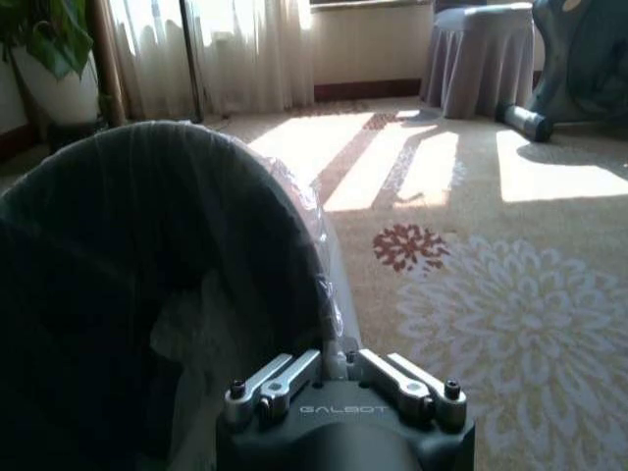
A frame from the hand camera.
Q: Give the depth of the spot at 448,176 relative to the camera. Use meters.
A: 1.23 m
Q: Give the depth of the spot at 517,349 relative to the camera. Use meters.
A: 0.62 m
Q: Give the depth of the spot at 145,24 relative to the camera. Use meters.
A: 2.02 m
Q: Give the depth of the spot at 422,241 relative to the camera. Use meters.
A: 0.92 m
